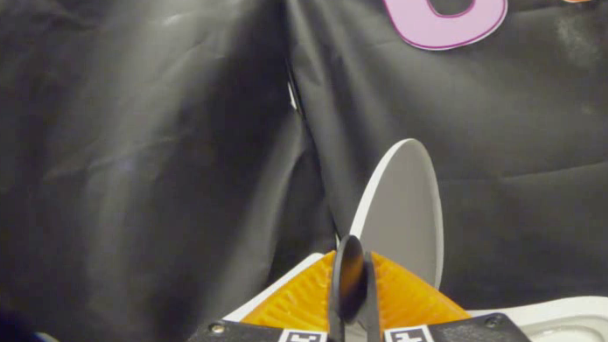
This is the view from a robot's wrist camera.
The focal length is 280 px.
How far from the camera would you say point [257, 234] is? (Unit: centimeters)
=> 46.7 centimeters
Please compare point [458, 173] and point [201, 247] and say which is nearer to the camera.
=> point [201, 247]
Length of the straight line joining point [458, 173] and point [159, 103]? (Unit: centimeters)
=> 57.0 centimeters
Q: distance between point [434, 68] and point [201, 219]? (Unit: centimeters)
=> 53.0 centimeters
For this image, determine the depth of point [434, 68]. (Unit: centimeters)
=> 47.9 centimeters
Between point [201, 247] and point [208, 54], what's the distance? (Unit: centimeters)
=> 38.4 centimeters
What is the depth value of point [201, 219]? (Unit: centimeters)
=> 42.1 centimeters
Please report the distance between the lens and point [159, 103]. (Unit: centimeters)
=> 40.6 centimeters
